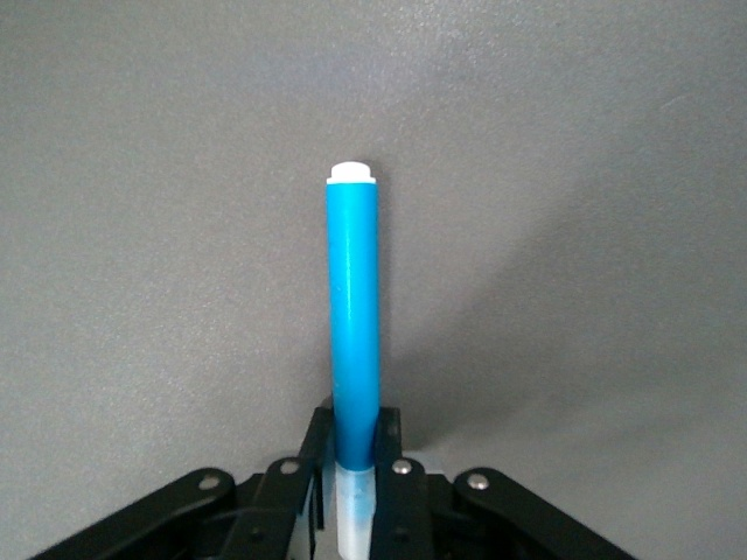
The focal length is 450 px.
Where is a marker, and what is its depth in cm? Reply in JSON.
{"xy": [351, 186], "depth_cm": 12.9}
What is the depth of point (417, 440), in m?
0.16
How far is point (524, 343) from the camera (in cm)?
15.0
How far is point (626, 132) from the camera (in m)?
0.14
